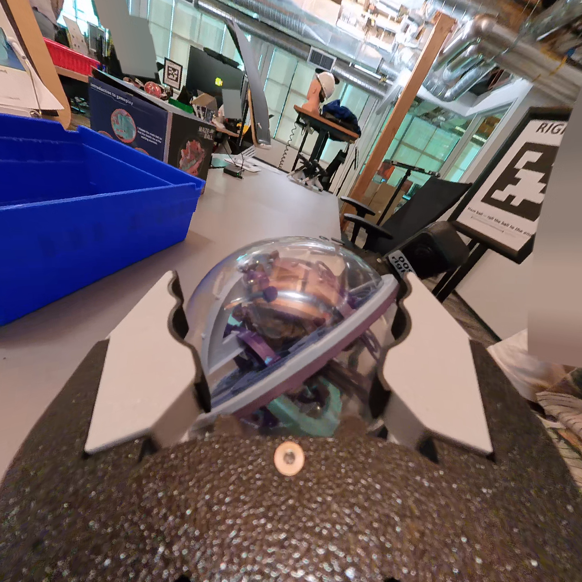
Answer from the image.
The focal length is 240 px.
Operator: farther from camera: the point at x=119, y=300 than the point at x=454, y=79? Answer yes or no.
Robot: no
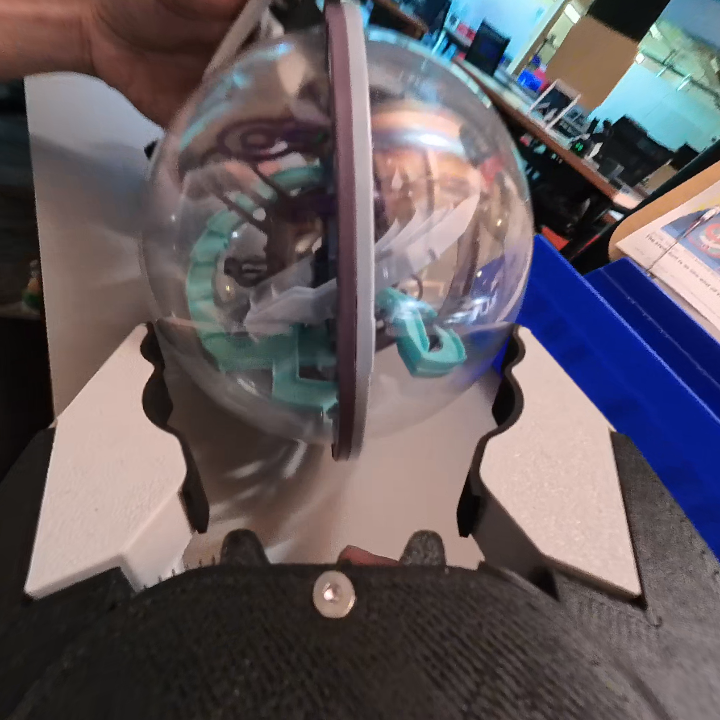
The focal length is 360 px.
Operator: farther from camera: the point at x=430, y=308 than the point at x=478, y=424? Answer yes or no.
Robot: no
